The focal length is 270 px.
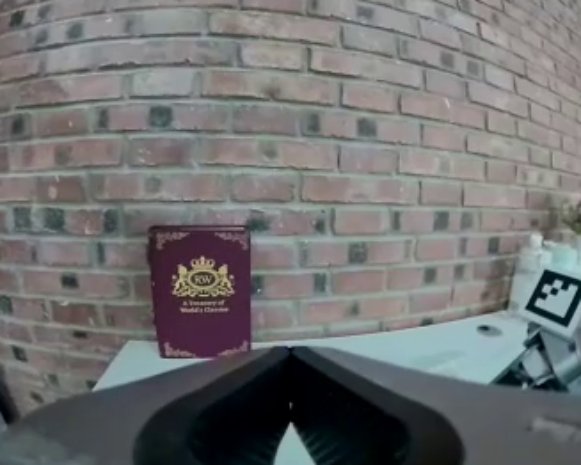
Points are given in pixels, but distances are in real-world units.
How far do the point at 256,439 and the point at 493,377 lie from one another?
1.531ft

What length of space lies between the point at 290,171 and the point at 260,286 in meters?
0.209

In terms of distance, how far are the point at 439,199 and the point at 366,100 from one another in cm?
25.0

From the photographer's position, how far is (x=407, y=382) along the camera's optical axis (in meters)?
0.075

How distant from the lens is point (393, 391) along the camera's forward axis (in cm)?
7.0

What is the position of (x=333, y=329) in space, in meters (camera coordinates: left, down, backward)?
(-0.083, 0.191, -0.512)

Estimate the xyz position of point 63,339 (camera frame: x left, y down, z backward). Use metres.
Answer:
(0.443, 0.221, -0.417)

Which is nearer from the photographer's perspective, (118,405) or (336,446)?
(118,405)

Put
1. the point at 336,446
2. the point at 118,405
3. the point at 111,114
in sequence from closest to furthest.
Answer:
1. the point at 118,405
2. the point at 336,446
3. the point at 111,114

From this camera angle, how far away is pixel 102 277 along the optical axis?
16.35 inches

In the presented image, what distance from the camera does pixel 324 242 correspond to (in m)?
0.476

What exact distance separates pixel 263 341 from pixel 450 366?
1.097ft

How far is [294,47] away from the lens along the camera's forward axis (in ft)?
1.326

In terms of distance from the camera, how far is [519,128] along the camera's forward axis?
1.717 feet

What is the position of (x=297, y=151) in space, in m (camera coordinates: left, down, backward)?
(-0.013, -0.137, -0.441)

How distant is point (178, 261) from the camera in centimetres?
38.6

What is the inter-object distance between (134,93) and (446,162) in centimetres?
60.5

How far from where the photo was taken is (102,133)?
374 mm

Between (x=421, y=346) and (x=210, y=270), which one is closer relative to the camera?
(x=210, y=270)

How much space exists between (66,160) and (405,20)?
70.1cm

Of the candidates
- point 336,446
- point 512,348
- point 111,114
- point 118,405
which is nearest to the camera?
point 118,405

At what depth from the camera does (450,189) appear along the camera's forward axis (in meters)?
0.510
